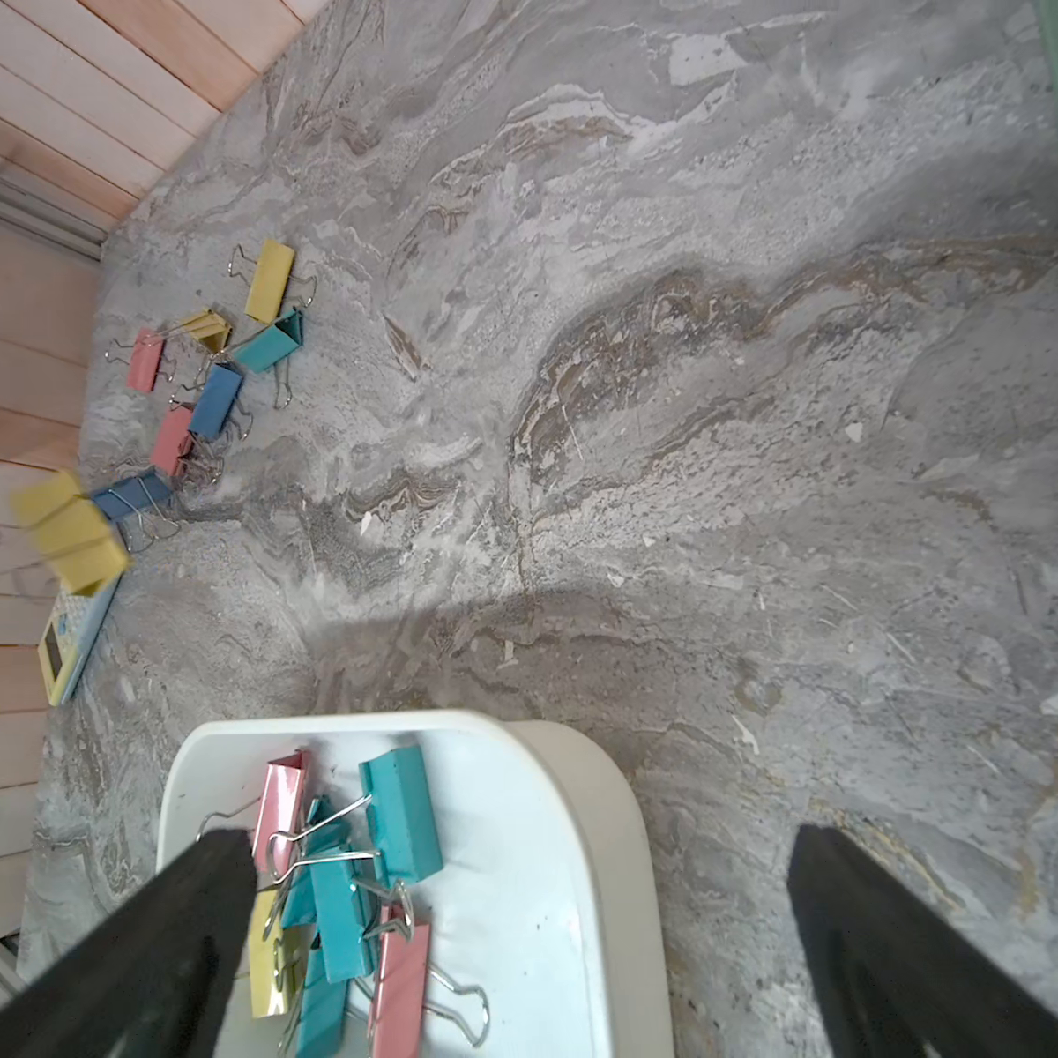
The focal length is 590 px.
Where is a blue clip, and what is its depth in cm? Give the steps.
Position in the image: (221, 387)
Endpoints: (201, 437), (229, 368)
Size in the image = sqrt((229 - 201)**2 + (437 - 368)**2) = 74 px
True size ~ 5.4 cm
Distance = focal length * true size / size in the image = 590 * 5.4 / 74 = 43.1 cm
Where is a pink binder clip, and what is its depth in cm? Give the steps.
Position in the image: (175, 438)
Endpoints: (163, 472), (186, 406)
Size in the image = sqrt((186 - 163)**2 + (472 - 406)**2) = 70 px
True size ~ 5.3 cm
Distance = focal length * true size / size in the image = 590 * 5.3 / 70 = 44.7 cm
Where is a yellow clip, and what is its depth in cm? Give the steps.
Position in the image: (274, 266)
Endpoints: (257, 321), (281, 243)
Size in the image = sqrt((281 - 257)**2 + (321 - 243)**2) = 82 px
True size ~ 5.5 cm
Distance = focal length * true size / size in the image = 590 * 5.5 / 82 = 39.6 cm
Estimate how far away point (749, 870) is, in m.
0.194
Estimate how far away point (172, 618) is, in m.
0.460
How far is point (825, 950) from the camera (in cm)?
8.6
